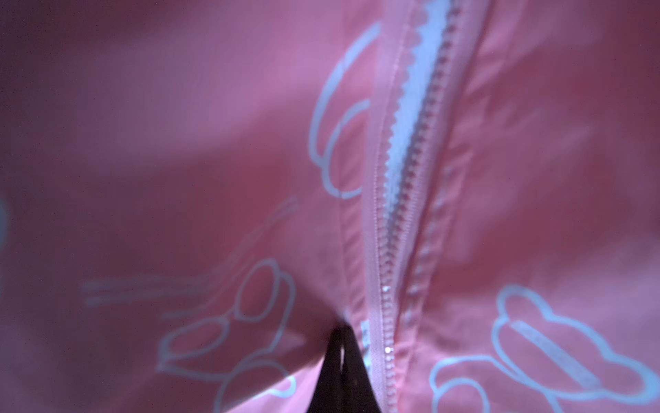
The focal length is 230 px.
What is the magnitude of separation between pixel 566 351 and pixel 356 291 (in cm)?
7.4

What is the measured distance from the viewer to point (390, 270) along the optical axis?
101mm

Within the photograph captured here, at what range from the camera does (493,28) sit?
0.06 m

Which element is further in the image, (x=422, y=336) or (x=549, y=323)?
(x=422, y=336)

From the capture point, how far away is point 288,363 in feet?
0.28

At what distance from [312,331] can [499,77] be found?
9.8cm

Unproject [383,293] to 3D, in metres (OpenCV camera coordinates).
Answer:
(0.022, 0.036, 0.101)

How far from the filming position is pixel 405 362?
0.11 m

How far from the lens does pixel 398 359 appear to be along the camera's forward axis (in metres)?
0.11

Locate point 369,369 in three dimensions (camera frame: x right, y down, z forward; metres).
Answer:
(0.016, 0.068, 0.102)

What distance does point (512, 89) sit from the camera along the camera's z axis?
0.06 meters

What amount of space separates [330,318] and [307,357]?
18 mm

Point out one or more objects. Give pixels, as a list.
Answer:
- zipper (392, 251)

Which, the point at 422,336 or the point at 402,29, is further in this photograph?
the point at 422,336

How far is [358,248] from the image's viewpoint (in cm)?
9.6

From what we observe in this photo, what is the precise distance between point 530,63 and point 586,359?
0.09m

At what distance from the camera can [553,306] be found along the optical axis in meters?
0.08
